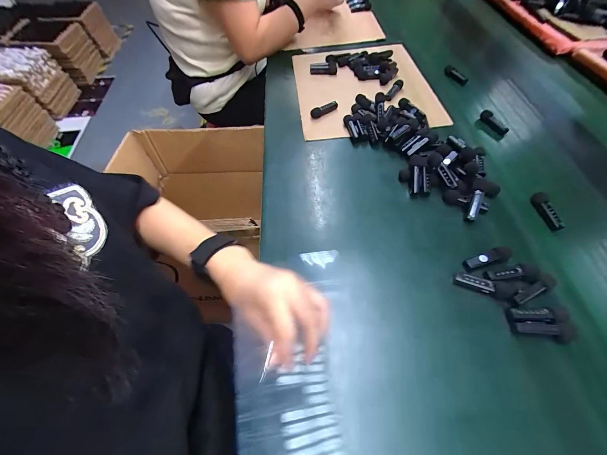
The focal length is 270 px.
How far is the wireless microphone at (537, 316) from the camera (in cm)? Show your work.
Edge pixels: (506, 314), (568, 314)
Real size parallel to the image plane: about 7.4 cm
Size in pixels = 568 - 506 = 62 px
Depth = focal length * real size / size in pixels = 270 * 7.4 / 62 = 32.2 cm
